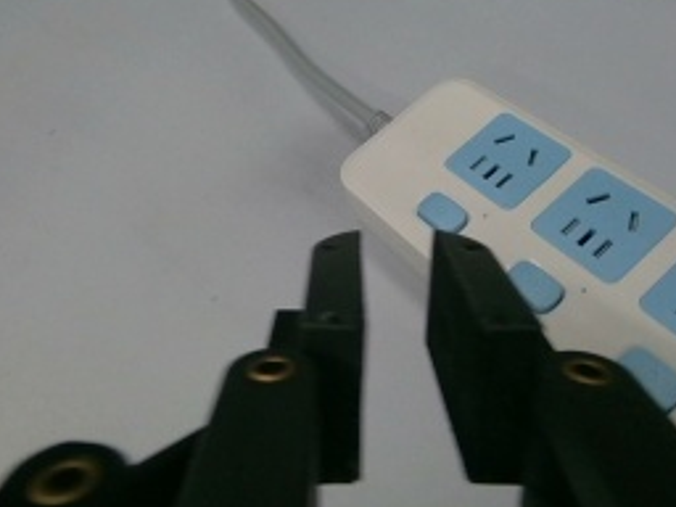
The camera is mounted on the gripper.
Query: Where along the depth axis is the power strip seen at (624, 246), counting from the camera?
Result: Roughly 18.3 centimeters.
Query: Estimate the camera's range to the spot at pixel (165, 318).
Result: Roughly 25.5 centimeters.
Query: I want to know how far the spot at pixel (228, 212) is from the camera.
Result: Roughly 27.4 centimeters.
